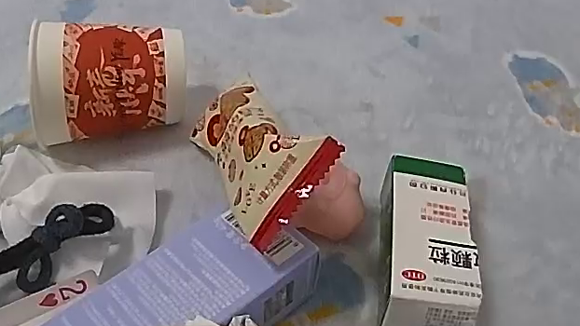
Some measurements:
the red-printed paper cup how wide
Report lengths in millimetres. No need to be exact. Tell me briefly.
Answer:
Looks like 80 millimetres.
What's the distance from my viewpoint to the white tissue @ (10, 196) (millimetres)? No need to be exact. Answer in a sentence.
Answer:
Its depth is about 270 millimetres.
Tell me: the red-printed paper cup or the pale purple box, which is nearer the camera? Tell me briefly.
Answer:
The pale purple box, I think.
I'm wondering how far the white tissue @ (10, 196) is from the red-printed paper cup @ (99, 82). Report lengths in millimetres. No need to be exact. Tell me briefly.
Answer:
Around 72 millimetres.
